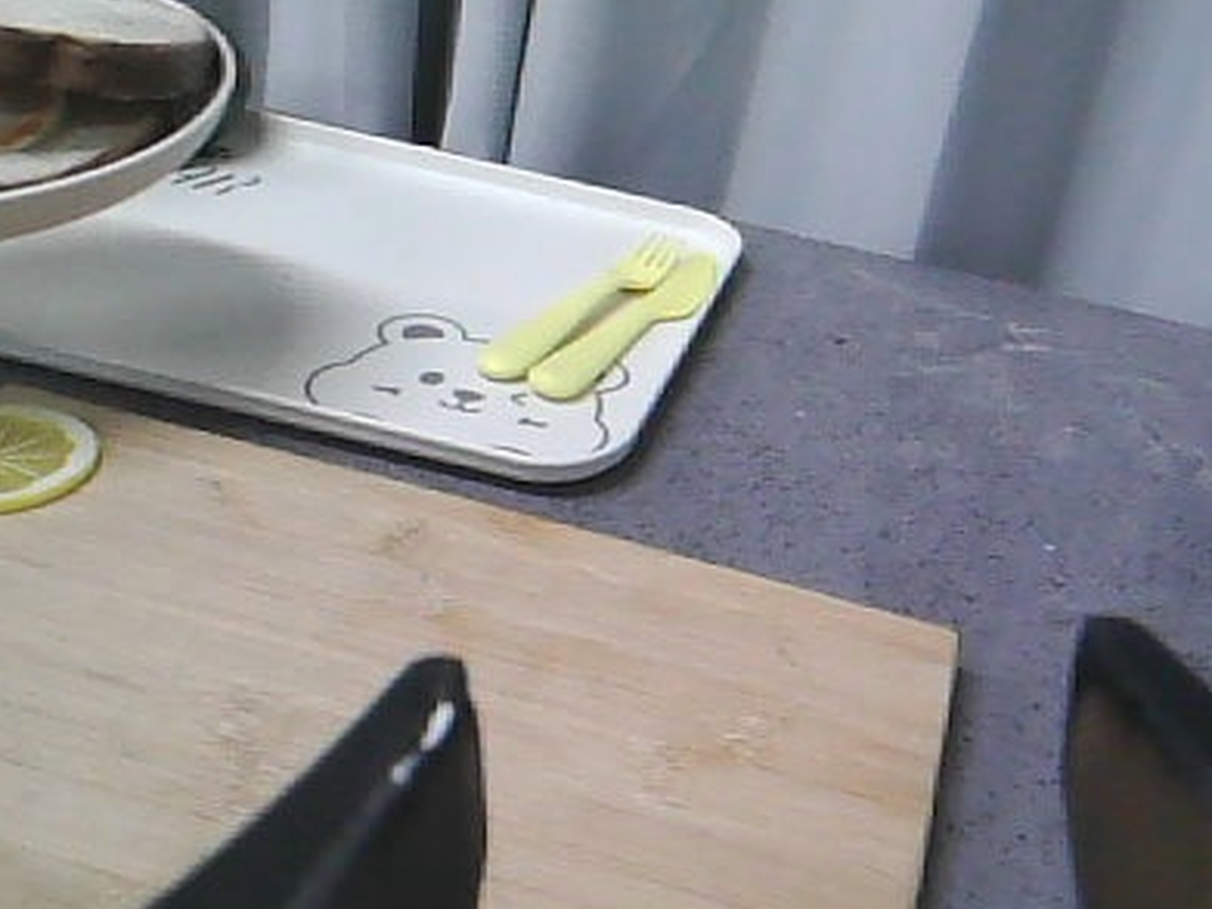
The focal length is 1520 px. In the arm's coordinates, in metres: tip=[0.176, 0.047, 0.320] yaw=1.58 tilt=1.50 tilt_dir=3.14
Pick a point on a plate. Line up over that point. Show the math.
Plate: at (17, 212)
Going straight down, the gripper lands: below the image
Error right in the image ~ -0.217 m
Error up in the image ~ 0.347 m
Image right, in the arm's axes = (cos(yaw), sin(yaw)) = (cos(1.58), sin(1.58)) = (-0.009, 1.000)
Image up, in the arm's axes = (-sin(yaw), cos(yaw)) = (-1.000, -0.009)
Move = error right * image right + error up * image up = -0.217 * (-0.009, 1.000) + 0.347 * (-1.000, -0.009) = (-0.345, -0.220) m
New position = tip + move = (0.176, 0.047) + (-0.345, -0.220) = (-0.169, -0.173) m
Distance to move = sqrt((-0.345)**2 + (-0.220)**2) = 0.409 m
Lined up to begin with (within 0.02 m)? 0.409 >= 0.02, so no
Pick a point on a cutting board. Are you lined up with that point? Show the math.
Cutting board: at (38, 708)
Going straight down, the gripper lands: below the image
Error right in the image ~ -0.161 m
Error up in the image ~ 0.215 m
Image right, in the arm's axes = (cos(yaw), sin(yaw)) = (cos(1.58), sin(1.58)) = (-0.009, 1.000)
Image up, in the arm's axes = (-sin(yaw), cos(yaw)) = (-1.000, -0.009)
Move = error right * image right + error up * image up = -0.161 * (-0.009, 1.000) + 0.215 * (-1.000, -0.009) = (-0.214, -0.163) m
New position = tip + move = (0.176, 0.047) + (-0.214, -0.163) = (-0.038, -0.116) m
Distance to move = sqrt((-0.214)**2 + (-0.163)**2) = 0.269 m
Lined up (within 0.02 m)? 0.269 >= 0.02, so no
